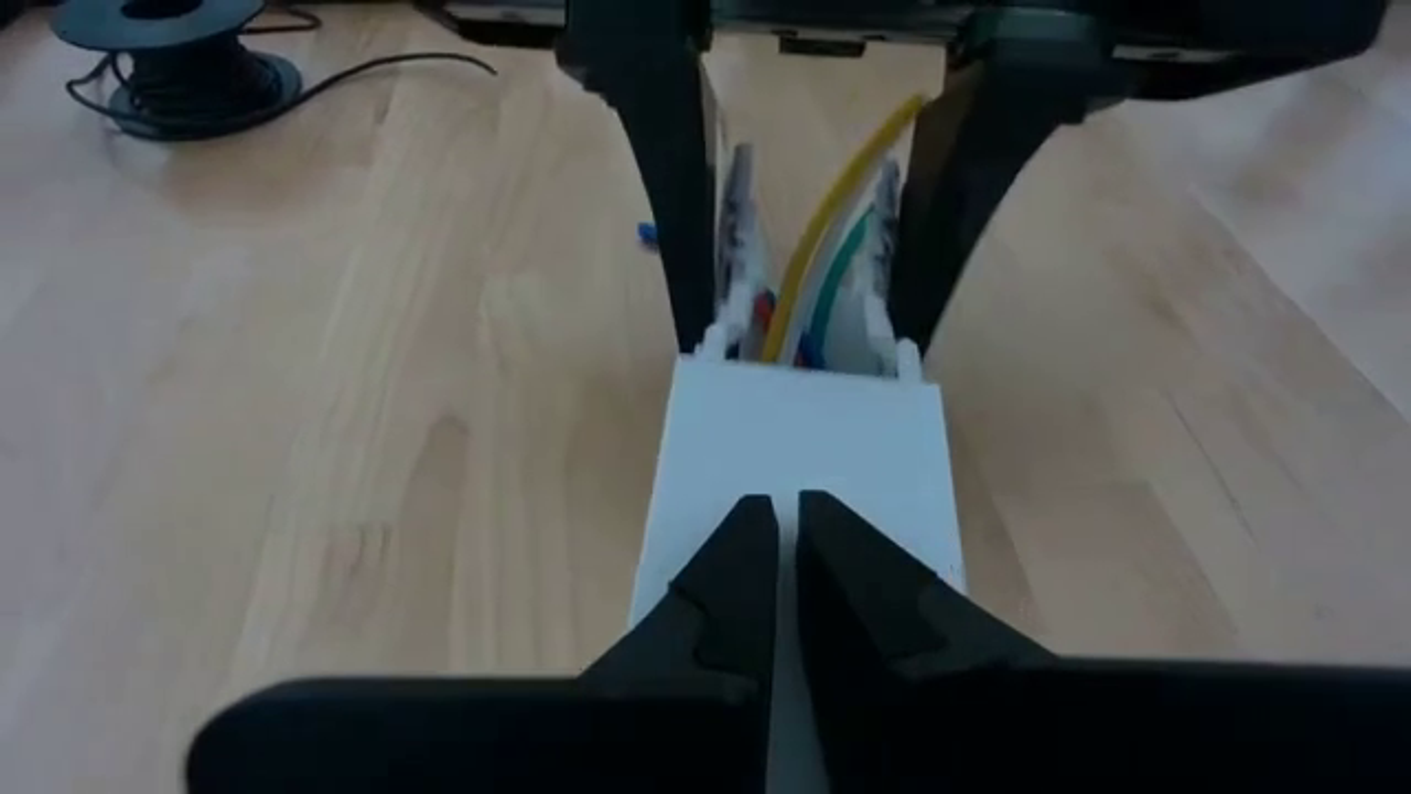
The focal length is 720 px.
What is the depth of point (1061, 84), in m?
0.131
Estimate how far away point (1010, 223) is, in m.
0.241
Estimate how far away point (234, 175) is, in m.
0.235
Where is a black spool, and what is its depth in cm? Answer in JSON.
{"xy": [203, 89], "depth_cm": 24.8}
